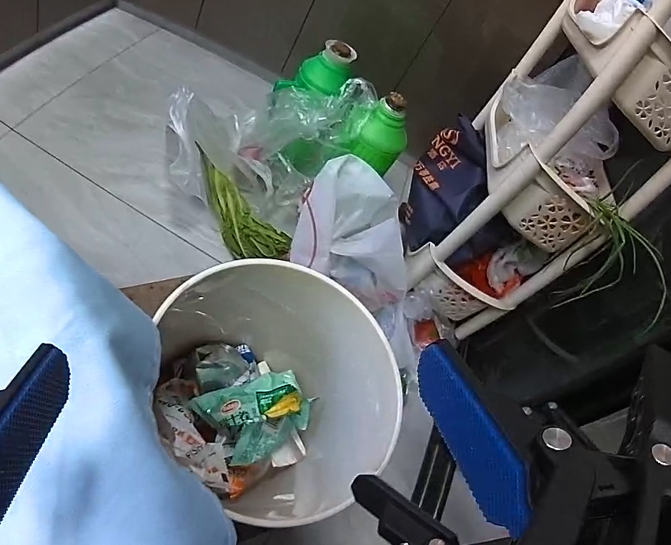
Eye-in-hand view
What is the depth value of the spot at pixel column 122, row 70? Answer in a sentence.
=> The camera sees the spot at pixel column 122, row 70 at a depth of 39.0 inches.
From this vantage point, how far off is the spot at pixel column 33, row 504? Answer in a sentence.
=> The z-distance from the camera to the spot at pixel column 33, row 504 is 4.6 inches.
how far away is the spot at pixel column 470, row 98 from the spot at pixel column 122, row 70
Answer in a sentence.
=> A string stretched from the spot at pixel column 122, row 70 to the spot at pixel column 470, row 98 would measure 37.1 inches.
Please determine how far apart the spot at pixel column 429, row 262 and the spot at pixel column 424, row 438 are. Answer in a sentence.
=> The Euclidean distance from the spot at pixel column 429, row 262 to the spot at pixel column 424, row 438 measures 14.6 inches.
The spot at pixel column 98, row 342 — depth? Answer in a sentence.
=> In camera coordinates, the spot at pixel column 98, row 342 has a depth of 6.3 inches.
Which of the spot at pixel column 470, row 98 and the spot at pixel column 429, row 262 is the camera farther from? Answer in a sentence.
=> Of the spot at pixel column 470, row 98 and the spot at pixel column 429, row 262, the one sitting further away is the spot at pixel column 470, row 98.
What's the depth of the spot at pixel column 424, row 438 in this frame? Answer in a sentence.
=> The depth of the spot at pixel column 424, row 438 is 34.5 inches.
Does the gap between the lens and the spot at pixel column 597, row 181 exceed 65 inches? Write 1 for yes and 0 for no.
=> 0
